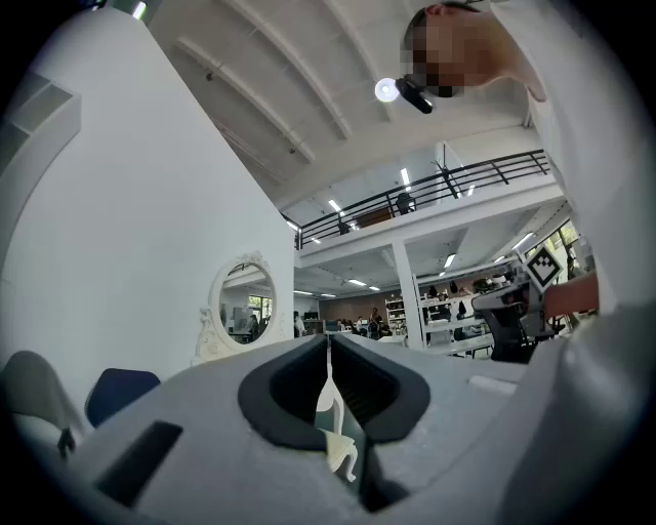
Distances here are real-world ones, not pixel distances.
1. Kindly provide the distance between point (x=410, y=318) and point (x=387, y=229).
169cm
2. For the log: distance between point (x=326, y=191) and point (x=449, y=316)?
496cm
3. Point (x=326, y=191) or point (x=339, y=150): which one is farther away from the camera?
Point (x=326, y=191)
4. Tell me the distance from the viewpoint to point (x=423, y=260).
432cm
